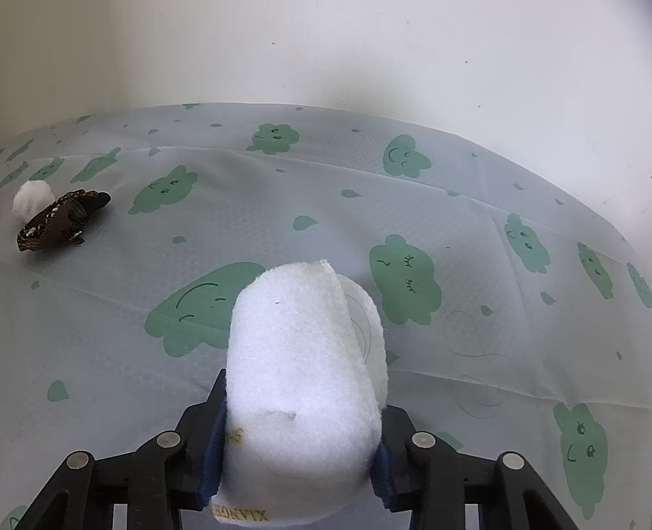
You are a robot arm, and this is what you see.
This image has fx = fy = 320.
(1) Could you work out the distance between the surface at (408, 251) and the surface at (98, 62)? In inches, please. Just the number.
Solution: 19.5
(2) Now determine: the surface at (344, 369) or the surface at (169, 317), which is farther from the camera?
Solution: surface at (169, 317)
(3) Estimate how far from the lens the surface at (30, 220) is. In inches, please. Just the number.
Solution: 5.9
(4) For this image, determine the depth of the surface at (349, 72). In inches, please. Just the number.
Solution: 11.7
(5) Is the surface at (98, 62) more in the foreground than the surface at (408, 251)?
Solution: nope
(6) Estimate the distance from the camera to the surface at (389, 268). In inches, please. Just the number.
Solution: 6.9
